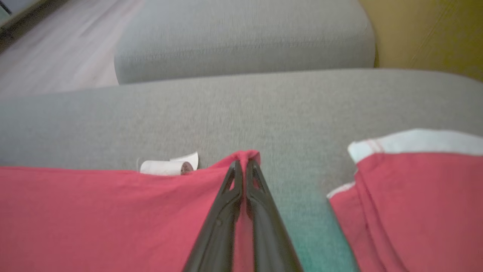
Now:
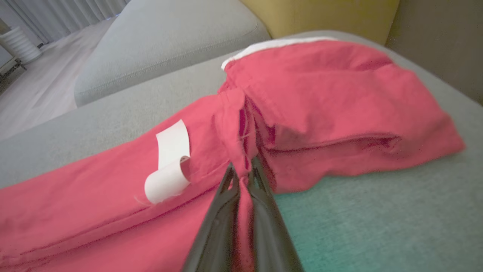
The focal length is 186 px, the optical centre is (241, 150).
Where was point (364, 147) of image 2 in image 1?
out of view
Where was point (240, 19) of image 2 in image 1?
[345, 12]
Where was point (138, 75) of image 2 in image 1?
[193, 55]
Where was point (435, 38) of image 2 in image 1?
out of view
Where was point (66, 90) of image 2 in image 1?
[111, 24]
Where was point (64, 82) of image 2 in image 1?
[111, 14]
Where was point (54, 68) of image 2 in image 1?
out of view
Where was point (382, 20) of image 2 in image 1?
out of view
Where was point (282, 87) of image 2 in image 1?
out of view
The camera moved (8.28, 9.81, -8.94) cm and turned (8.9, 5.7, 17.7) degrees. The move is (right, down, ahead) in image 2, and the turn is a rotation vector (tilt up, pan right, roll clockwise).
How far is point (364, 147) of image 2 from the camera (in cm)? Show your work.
In image 1: out of view, so can't triangulate
Depth by eye ~ 13.5 cm
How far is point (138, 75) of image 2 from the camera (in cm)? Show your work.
In image 1: (193, 55)
Lens distortion: small
With the camera's turn undone = (193, 55) rotated by (-8.9, -5.7, -17.7) degrees = (154, 107)
Parallax in y = 107 - 75 = 32 px
Pixels from centre = 107 - 150 = -43 px
Depth = (focal length * move down - pixels from centre * move ahead) / parallax = (186 * 9.81 - (-43) * (-8.94)) / 32 = (1824.66 - 384.42) / 32 = 1440.24 / 32 = 45.0 cm
